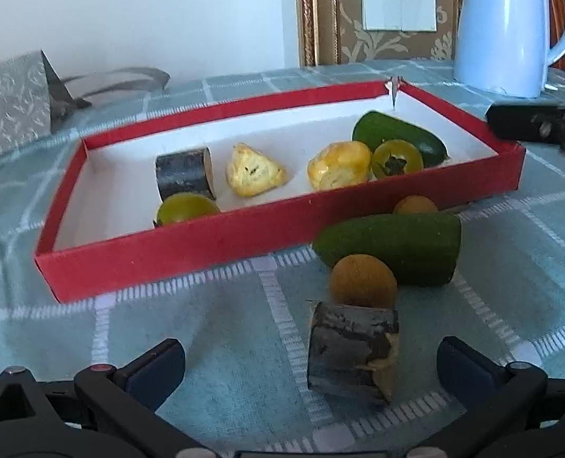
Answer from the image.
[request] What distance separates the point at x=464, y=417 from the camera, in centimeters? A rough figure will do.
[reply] 7 centimeters
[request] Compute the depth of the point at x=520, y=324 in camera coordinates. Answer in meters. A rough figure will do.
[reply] 0.16 meters
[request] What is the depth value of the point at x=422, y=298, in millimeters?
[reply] 179 millimeters
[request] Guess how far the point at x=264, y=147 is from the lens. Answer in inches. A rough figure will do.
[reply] 13 inches
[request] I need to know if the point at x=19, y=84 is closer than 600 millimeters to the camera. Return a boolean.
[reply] True
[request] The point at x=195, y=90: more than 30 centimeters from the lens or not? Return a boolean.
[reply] True
